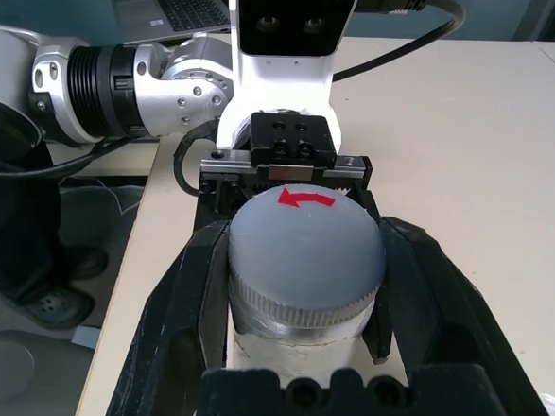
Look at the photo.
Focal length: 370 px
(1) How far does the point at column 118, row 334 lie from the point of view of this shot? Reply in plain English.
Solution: 0.27 metres or so.
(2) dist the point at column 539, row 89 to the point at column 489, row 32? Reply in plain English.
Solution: 1.10 metres
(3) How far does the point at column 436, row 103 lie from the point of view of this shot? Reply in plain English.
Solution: 0.54 metres or so.
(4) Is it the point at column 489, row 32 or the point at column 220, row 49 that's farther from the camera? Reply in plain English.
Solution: The point at column 489, row 32 lies farther out.
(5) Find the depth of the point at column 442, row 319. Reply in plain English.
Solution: It's roughly 0.08 metres from the lens.
